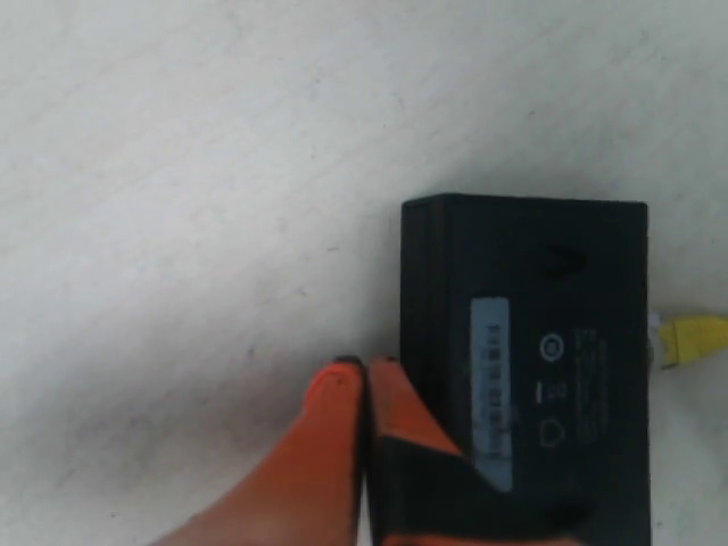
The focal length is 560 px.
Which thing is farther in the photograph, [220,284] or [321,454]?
[220,284]

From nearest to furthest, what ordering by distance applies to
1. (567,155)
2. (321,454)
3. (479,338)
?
1. (321,454)
2. (479,338)
3. (567,155)

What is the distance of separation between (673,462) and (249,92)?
0.152 m

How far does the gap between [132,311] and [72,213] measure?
2.3cm

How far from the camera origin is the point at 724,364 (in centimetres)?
16.5

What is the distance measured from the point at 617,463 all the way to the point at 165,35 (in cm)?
13.0

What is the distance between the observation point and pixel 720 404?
16.4 cm

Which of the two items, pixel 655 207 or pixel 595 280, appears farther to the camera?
pixel 655 207

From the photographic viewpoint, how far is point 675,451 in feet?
0.524

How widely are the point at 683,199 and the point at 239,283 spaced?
12.8cm

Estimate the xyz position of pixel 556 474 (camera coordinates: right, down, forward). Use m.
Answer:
(0.038, 0.045, 0.111)

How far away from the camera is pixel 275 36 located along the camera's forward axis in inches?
5.01

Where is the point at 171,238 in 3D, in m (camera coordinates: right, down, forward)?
(-0.041, -0.002, 0.119)

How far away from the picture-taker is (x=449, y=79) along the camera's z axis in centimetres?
14.1

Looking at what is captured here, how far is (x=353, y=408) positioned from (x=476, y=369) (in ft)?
0.090

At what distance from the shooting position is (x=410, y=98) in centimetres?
13.7

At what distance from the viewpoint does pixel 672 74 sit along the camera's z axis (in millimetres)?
163

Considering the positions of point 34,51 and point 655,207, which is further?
point 655,207

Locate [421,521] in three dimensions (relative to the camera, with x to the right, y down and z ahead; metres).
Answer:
(0.007, 0.031, 0.064)

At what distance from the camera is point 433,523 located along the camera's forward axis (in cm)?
6.3

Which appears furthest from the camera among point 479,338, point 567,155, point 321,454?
point 567,155

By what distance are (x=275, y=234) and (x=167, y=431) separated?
4.7 cm

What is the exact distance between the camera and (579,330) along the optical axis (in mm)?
114
